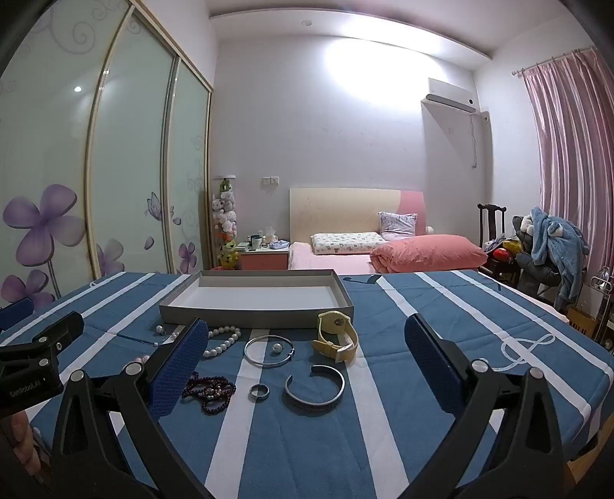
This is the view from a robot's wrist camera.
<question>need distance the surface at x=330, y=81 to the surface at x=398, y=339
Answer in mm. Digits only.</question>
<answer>2758</answer>
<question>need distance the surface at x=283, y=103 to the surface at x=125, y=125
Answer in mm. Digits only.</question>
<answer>1737</answer>
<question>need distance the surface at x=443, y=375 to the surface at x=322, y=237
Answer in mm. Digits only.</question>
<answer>2168</answer>
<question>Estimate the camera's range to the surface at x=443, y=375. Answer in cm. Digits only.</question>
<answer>7</answer>
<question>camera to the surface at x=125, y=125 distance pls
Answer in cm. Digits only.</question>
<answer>94</answer>
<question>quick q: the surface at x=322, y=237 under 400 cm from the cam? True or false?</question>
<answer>true</answer>
